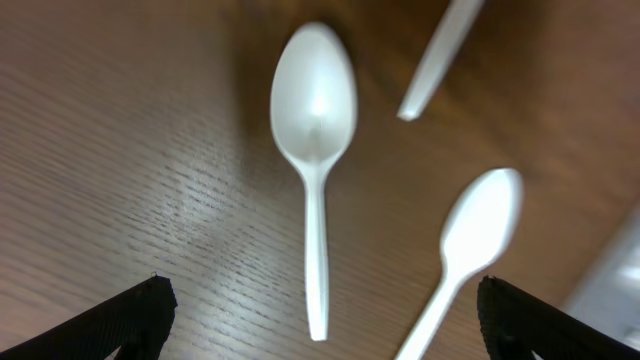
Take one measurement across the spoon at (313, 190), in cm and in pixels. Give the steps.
True span ≈ 17.2 cm
Endpoints: (313, 23), (313, 339)
Apparent span = 339 − 23 = 316 px
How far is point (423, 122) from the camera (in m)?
0.17
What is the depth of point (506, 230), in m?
0.19
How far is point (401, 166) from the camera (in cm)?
17.0
